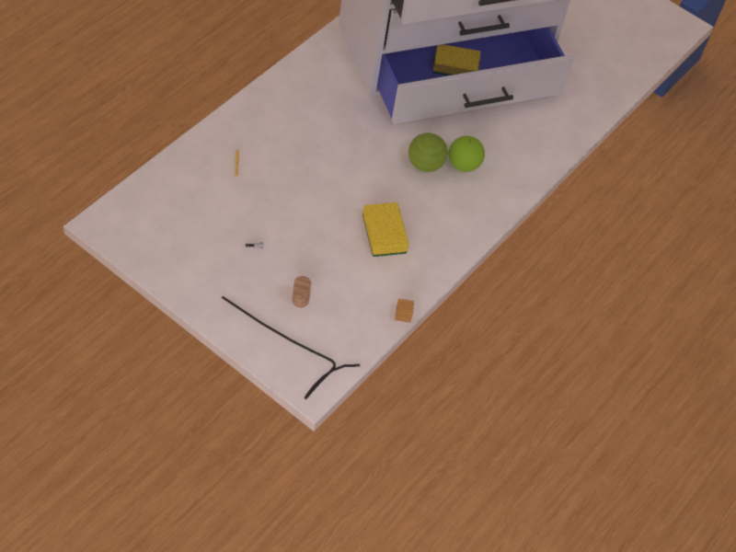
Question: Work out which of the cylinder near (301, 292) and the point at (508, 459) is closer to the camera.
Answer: The cylinder near (301, 292), I think.

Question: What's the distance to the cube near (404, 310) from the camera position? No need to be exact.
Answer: Maybe 2.5 m.

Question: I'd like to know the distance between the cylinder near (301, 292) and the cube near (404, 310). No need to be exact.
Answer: Close to 0.2 m.

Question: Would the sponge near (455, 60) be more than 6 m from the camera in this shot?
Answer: no

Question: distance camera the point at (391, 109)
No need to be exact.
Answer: 2.8 m from the camera.

